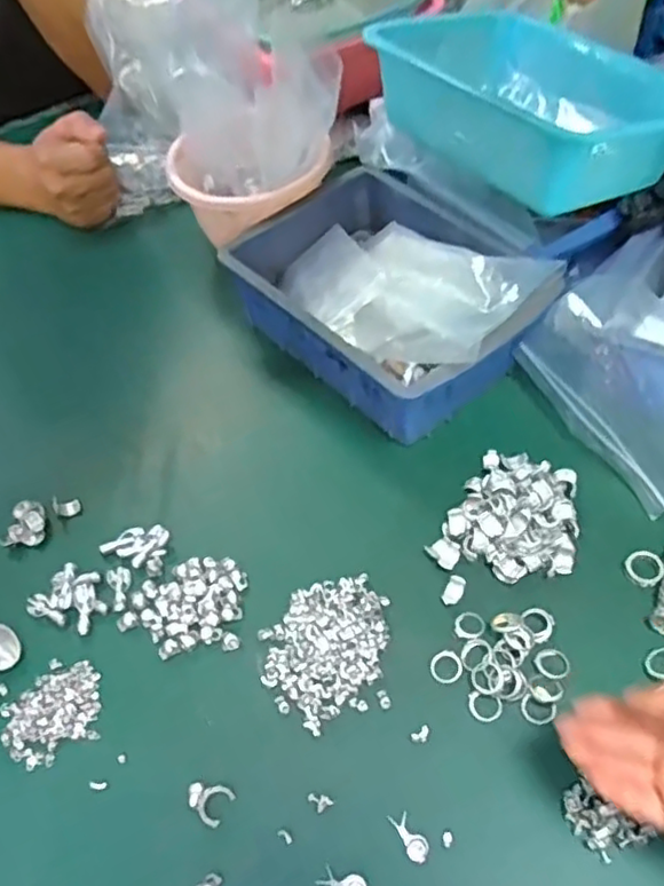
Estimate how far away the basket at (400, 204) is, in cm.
61.4
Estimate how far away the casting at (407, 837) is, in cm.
42.4
